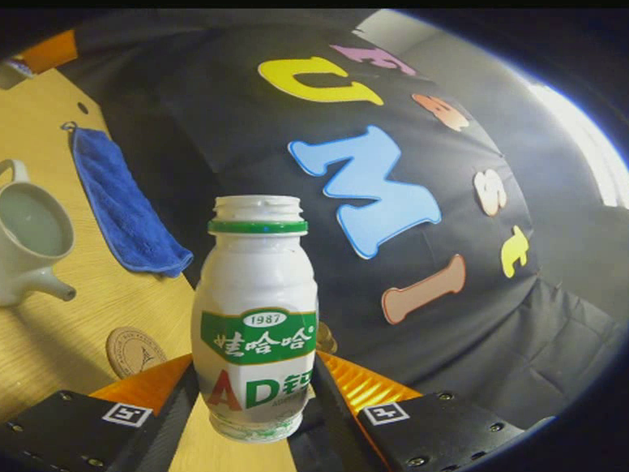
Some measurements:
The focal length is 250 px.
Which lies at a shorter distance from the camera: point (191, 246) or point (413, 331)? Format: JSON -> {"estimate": "point (191, 246)"}
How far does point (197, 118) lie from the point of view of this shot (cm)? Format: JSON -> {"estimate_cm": 46.5}
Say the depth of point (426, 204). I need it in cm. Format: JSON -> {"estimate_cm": 63.3}
